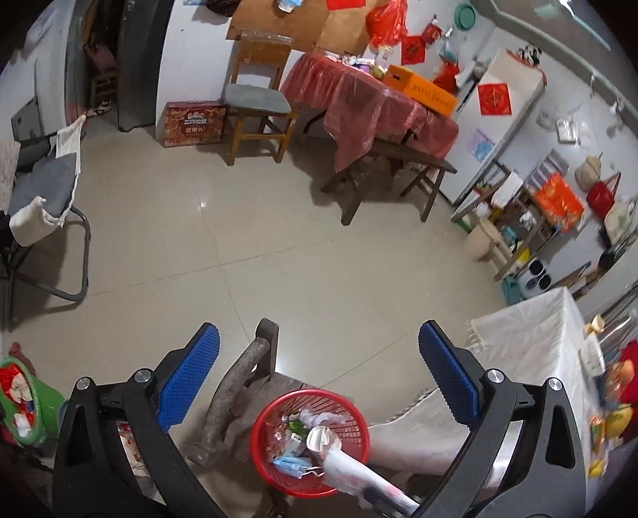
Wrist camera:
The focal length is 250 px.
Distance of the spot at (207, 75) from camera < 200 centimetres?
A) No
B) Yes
B)
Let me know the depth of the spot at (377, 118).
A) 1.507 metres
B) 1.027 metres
B)
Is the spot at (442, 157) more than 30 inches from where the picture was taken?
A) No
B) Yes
B)
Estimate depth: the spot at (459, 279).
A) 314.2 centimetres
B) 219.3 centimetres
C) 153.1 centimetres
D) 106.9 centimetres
C)
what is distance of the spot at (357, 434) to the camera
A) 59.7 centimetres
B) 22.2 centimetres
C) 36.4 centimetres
C)
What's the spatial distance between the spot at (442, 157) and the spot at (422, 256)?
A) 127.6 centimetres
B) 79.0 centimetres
B)
